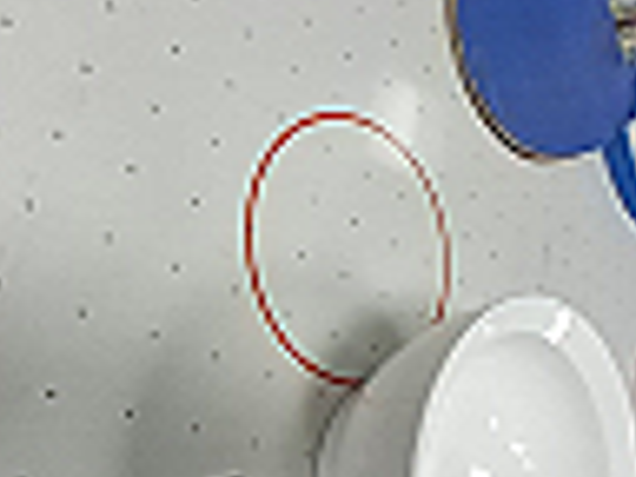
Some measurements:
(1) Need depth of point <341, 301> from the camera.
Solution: ~266 millimetres
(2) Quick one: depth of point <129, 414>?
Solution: ~199 millimetres
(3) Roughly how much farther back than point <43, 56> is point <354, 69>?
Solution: ~96 millimetres
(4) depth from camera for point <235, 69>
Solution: ~247 millimetres
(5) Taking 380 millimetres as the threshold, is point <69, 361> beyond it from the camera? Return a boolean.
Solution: False
